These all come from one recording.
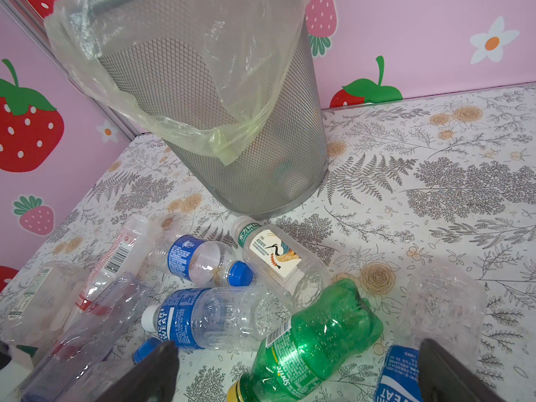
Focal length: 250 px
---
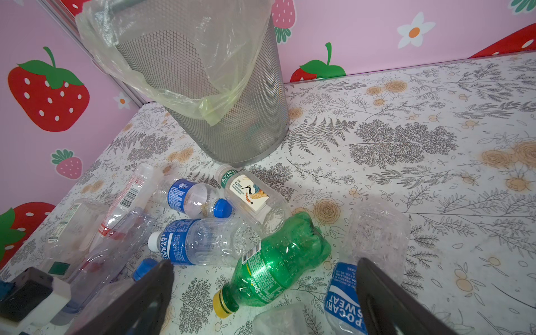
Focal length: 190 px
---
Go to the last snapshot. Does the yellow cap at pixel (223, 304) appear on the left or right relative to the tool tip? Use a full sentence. To line up with the yellow cap at pixel (223, 304), the gripper must shift left.
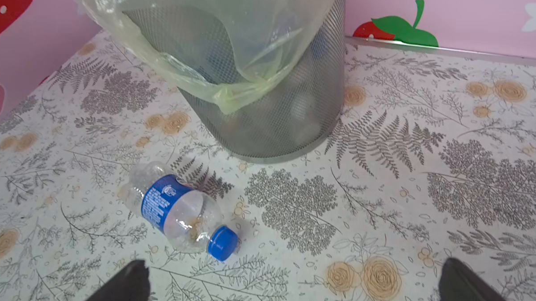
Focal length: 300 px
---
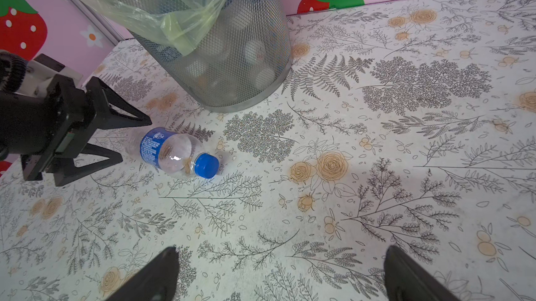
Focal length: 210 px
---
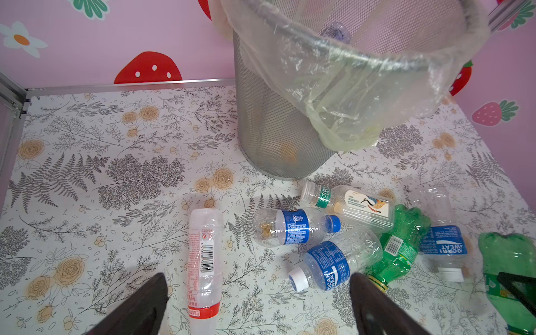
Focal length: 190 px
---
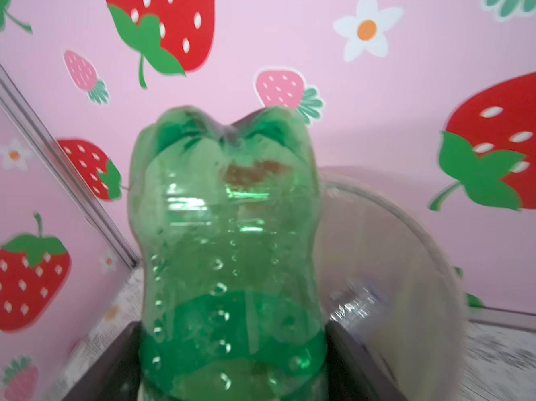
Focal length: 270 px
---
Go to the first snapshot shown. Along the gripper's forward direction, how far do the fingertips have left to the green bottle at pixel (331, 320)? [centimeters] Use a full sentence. In the gripper's forward direction, the gap from the tips to the green bottle at pixel (331, 320) measures 9.3 centimetres.
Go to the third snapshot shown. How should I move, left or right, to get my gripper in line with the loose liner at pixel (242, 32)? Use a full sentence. For alignment with the loose liner at pixel (242, 32), the direction of travel is left.
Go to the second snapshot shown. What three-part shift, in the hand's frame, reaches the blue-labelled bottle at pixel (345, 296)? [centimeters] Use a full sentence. Reaching the blue-labelled bottle at pixel (345, 296) means the fingers travel 7.8 centimetres right, 9.8 centimetres down and 4.3 centimetres forward.
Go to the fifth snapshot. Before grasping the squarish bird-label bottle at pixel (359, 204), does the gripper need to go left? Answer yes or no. No
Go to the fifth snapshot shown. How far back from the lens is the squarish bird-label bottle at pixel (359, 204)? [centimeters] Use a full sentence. The squarish bird-label bottle at pixel (359, 204) appears at a camera distance of 33.9 centimetres.
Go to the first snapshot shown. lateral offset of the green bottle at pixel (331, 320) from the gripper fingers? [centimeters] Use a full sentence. The lateral offset of the green bottle at pixel (331, 320) from the gripper fingertips is 3.1 centimetres right.
